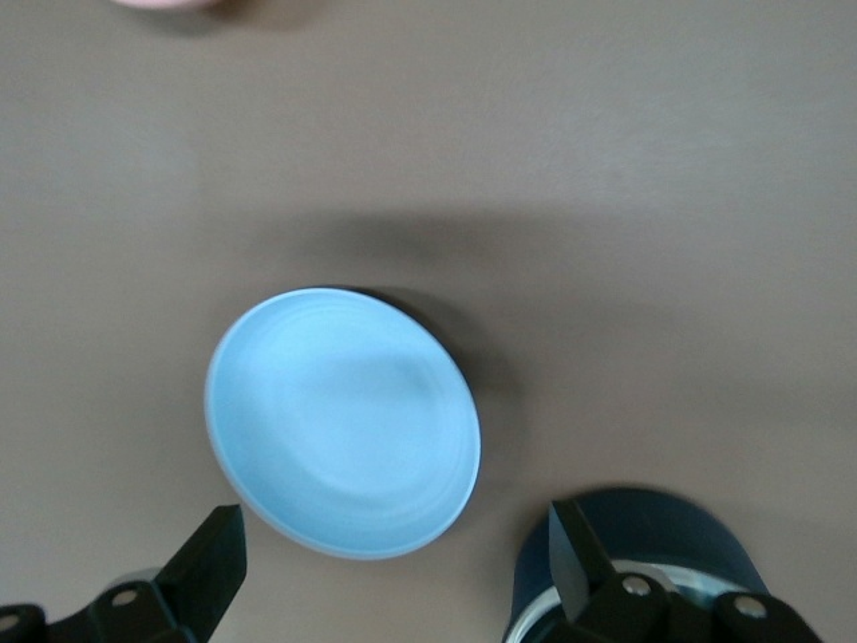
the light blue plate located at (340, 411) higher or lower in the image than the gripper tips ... higher
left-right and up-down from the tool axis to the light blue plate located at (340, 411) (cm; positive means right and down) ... [-5, 3]
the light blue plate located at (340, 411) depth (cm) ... 38
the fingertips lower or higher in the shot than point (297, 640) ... higher
